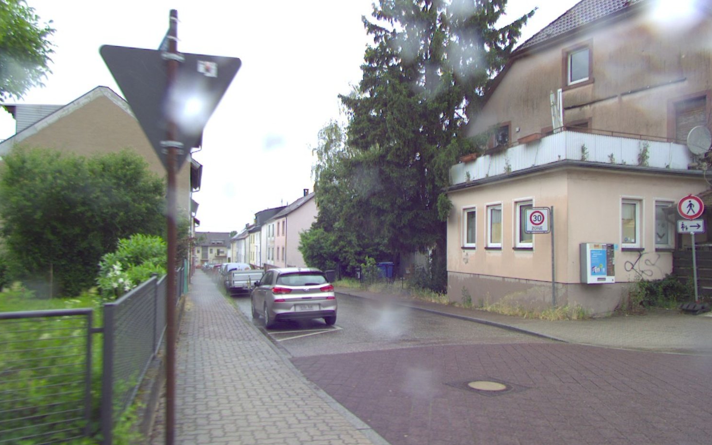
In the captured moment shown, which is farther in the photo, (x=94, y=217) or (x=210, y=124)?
(x=94, y=217)

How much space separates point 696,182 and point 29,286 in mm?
21779

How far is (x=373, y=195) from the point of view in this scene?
809 inches

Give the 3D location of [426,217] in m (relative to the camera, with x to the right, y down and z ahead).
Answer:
(2.87, -0.17, 19.86)

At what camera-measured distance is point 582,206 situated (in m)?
13.1

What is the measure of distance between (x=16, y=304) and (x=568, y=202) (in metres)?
14.5

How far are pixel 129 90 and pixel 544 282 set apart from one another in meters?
13.0

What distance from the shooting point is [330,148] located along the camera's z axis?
1594 inches

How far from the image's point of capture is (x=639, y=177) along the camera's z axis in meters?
13.9

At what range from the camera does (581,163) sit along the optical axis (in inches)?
505

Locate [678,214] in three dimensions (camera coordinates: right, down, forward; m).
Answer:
(9.42, -0.23, 14.64)

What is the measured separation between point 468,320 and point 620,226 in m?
4.81

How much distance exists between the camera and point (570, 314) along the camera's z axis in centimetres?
1284

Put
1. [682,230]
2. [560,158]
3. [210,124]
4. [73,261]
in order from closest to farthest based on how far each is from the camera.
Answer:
[210,124] < [560,158] < [682,230] < [73,261]

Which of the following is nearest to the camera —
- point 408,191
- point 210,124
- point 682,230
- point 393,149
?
point 210,124

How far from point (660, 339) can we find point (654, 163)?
6.11 meters

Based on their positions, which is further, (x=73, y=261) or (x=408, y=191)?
(x=408, y=191)

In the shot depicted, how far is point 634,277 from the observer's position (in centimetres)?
1371

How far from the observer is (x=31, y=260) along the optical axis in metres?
15.1

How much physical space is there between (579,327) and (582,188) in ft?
12.4

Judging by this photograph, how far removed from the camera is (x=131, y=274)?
721cm

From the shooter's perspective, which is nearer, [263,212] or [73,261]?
[73,261]

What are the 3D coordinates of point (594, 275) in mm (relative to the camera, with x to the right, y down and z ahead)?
(6158, 1317, 12724)
